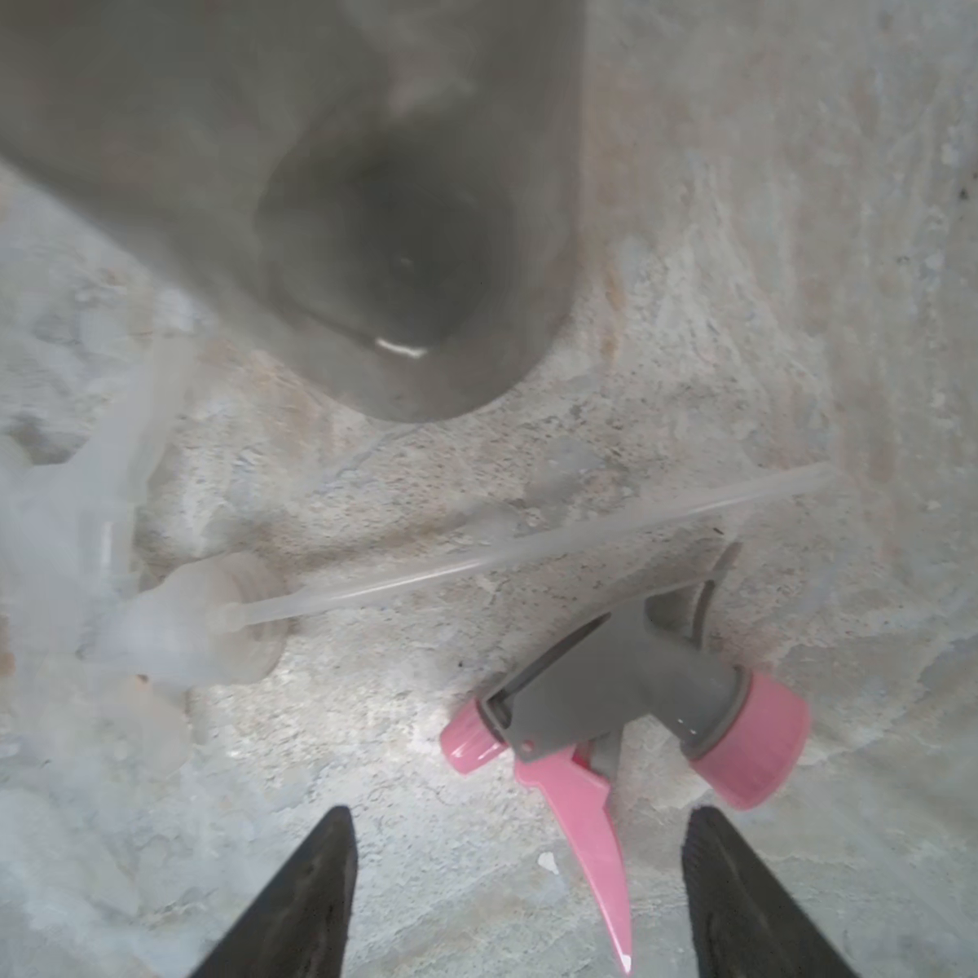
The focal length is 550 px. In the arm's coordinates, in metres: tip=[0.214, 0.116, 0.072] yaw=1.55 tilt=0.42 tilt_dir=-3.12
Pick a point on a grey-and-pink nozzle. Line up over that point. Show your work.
Grey-and-pink nozzle: at (636, 693)
Going straight down, the gripper lands at: (527, 719)
Offset right in the picture ≈ 0.028 m
Offset up in the picture ≈ 0.007 m
Picture right, in the arm's axes = (cos(yaw), sin(yaw)) = (cos(1.55), sin(1.55)) = (0.021, 1.000)
Picture up, in the arm's axes = (-sin(yaw), cos(yaw)) = (-1.000, 0.021)
Move = offset right × picture right + offset up × picture up = 0.028 × (0.021, 1.000) + 0.007 × (-1.000, 0.021) = (-0.006, 0.028) m
Target = tip + move = (0.214, 0.116) + (-0.006, 0.028) = (0.208, 0.144) m
Length of the move = √((-0.006)² + 0.028²) = 0.029 m
Already lined up (within 0.02 m)? 0.029 ≥ 0.02, so no
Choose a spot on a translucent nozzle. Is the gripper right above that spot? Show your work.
Translucent nozzle: at (116, 552)
Going straight down, the gripper lands at: (527, 719)
Offset right in the picture ≈ -0.109 m
Offset up in the picture ≈ 0.040 m
Picture right, in the arm's axes = (cos(yaw), sin(yaw)) = (cos(1.55), sin(1.55)) = (0.021, 1.000)
Picture up, in the arm's axes = (-sin(yaw), cos(yaw)) = (-1.000, 0.021)
Move = offset right × picture right + offset up × picture up = -0.109 × (0.021, 1.000) + 0.040 × (-1.000, 0.021) = (-0.042, -0.108) m
Target = tip + move = (0.214, 0.116) + (-0.042, -0.108) = (0.172, 0.008) m
Length of the move = √((-0.042)² + (-0.108)²) = 0.116 m
Lined up (within 0.02 m)? 0.116 ≥ 0.02, so no
